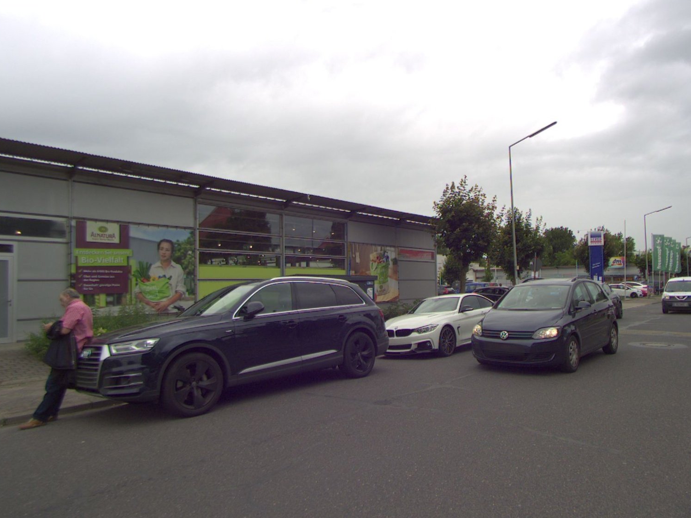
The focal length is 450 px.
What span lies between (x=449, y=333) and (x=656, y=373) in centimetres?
418

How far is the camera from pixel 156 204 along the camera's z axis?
15.0 m

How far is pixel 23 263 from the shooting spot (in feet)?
40.8

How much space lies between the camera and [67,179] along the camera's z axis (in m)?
13.3

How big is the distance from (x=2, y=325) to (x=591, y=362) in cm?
1384

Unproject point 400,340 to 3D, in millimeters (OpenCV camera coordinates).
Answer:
(1221, 1725, 9893)

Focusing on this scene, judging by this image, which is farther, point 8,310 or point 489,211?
point 489,211

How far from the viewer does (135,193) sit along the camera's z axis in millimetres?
14622

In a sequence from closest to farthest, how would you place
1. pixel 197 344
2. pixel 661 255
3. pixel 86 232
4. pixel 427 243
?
pixel 197 344, pixel 86 232, pixel 427 243, pixel 661 255

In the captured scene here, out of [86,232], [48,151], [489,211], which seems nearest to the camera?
[48,151]

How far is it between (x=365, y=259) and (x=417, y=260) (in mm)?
4631

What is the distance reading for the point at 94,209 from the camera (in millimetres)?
13750

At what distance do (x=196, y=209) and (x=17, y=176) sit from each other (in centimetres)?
514

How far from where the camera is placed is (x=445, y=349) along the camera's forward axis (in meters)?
10.1

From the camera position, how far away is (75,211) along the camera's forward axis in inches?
527

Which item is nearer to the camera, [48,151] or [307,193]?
[48,151]

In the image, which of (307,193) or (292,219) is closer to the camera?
(307,193)

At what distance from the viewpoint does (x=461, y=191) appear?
70.2 feet

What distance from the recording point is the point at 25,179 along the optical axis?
1255 centimetres

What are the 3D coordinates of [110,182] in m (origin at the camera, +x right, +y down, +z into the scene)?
(-7.06, -2.21, 14.07)

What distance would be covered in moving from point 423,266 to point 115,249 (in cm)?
1643

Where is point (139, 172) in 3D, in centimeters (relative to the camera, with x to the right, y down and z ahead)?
(-629, -255, 1432)

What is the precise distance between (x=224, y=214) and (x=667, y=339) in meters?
14.8
